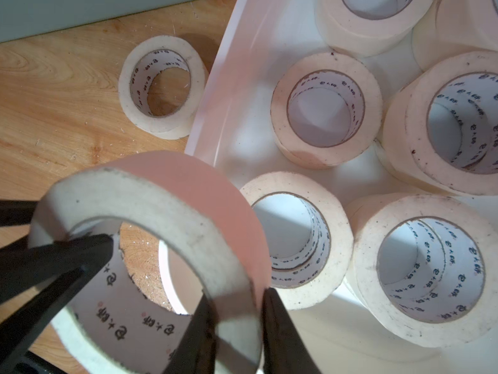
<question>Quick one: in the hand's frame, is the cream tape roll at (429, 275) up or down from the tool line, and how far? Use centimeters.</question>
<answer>down 9.2</answer>
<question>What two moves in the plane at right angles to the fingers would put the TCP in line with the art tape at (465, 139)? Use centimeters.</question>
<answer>right 24.5, then up 2.1</answer>
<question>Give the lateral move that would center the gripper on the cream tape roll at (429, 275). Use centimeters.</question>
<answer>right 19.3</answer>
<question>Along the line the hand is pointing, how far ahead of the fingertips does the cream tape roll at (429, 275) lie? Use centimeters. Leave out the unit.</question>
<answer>9.4</answer>
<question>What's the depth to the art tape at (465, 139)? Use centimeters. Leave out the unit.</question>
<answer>23.4</answer>
